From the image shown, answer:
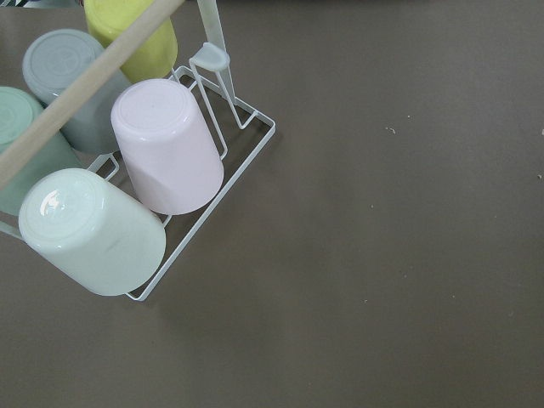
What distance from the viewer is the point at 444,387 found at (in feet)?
1.148

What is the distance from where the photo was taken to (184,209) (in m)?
0.307

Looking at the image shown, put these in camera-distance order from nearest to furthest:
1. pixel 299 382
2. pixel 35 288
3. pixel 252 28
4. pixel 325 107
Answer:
pixel 299 382 → pixel 35 288 → pixel 325 107 → pixel 252 28

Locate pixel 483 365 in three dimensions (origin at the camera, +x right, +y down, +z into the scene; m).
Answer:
(0.190, 0.144, 0.356)

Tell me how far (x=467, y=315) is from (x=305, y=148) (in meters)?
0.227

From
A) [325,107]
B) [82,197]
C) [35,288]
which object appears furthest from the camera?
[325,107]

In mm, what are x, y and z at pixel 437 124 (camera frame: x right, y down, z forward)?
(180, -89, 432)

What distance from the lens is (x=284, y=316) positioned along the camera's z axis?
1.209 feet

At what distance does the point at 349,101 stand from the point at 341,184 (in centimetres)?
10.0

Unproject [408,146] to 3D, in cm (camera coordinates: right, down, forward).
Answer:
(14.6, -6.4, 42.3)

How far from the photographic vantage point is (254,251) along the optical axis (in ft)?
1.272

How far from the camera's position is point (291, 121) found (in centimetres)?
43.3

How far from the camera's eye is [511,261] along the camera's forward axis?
1.264ft

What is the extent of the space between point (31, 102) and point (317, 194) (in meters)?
0.258

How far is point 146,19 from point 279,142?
19.4 centimetres

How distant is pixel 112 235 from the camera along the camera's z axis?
9.68 inches

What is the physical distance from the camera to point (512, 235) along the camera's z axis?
0.393 metres

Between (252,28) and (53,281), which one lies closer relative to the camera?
(53,281)

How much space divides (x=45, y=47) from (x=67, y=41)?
15 mm

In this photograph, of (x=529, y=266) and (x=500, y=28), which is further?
(x=500, y=28)

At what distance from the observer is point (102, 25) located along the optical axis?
0.926ft

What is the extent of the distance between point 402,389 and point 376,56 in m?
0.354

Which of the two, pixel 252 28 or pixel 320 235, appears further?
pixel 252 28
